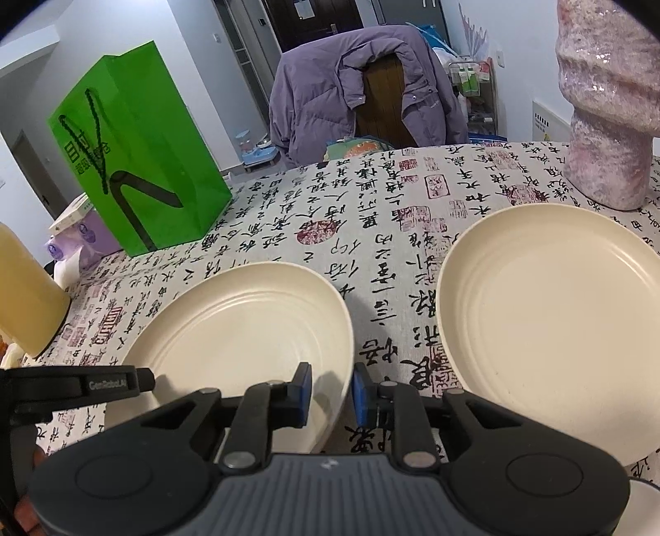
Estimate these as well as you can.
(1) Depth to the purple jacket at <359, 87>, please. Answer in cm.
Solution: 74.0 centimetres.
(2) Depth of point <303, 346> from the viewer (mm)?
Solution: 186 millimetres.
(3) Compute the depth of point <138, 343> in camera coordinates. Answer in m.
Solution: 0.206 metres.
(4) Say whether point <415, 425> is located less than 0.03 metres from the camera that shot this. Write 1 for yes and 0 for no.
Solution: 0
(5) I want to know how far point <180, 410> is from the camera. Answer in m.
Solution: 0.077 metres.
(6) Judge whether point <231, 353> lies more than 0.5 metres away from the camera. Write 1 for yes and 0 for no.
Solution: 0
